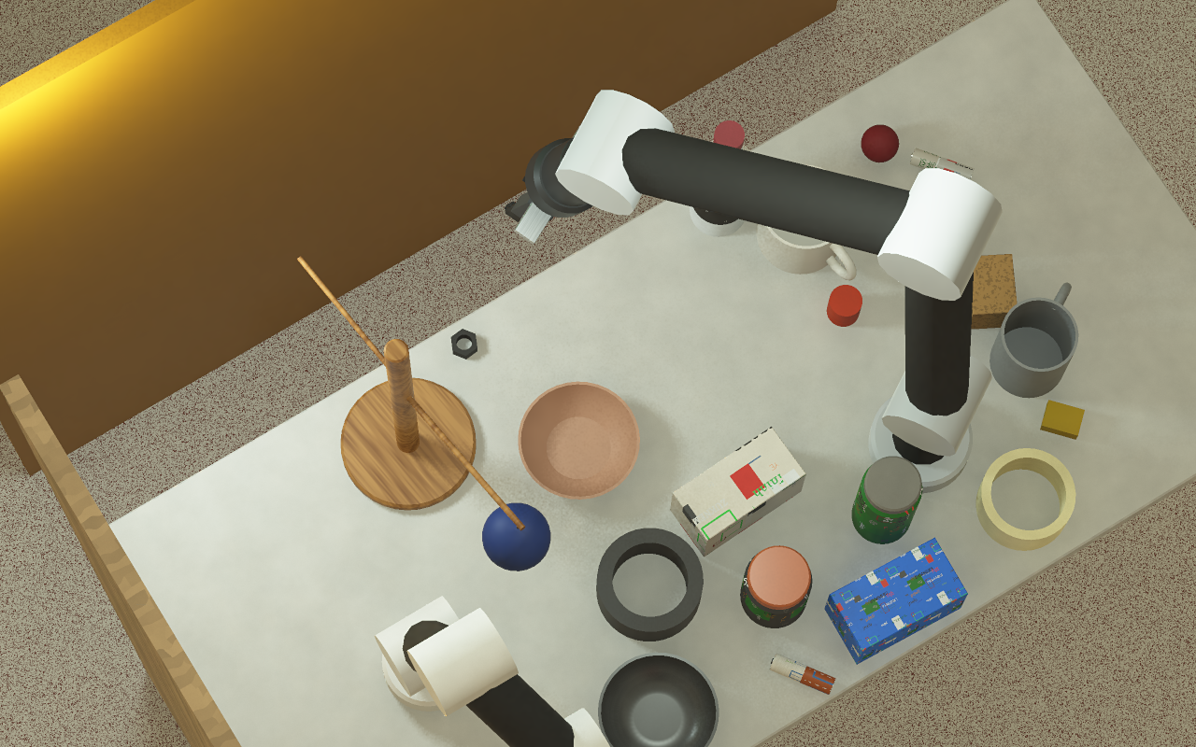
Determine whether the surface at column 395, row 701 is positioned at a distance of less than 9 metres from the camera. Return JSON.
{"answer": true}
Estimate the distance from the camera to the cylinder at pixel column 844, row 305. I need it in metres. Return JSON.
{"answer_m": 3.76}
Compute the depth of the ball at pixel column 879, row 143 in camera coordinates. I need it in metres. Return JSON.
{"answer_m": 3.81}
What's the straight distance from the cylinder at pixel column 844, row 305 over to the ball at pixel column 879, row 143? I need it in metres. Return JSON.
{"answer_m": 0.18}
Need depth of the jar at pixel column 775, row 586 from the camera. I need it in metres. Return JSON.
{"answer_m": 3.62}
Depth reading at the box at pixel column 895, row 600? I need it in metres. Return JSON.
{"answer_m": 3.64}
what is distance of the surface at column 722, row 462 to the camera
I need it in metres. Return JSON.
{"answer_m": 3.68}
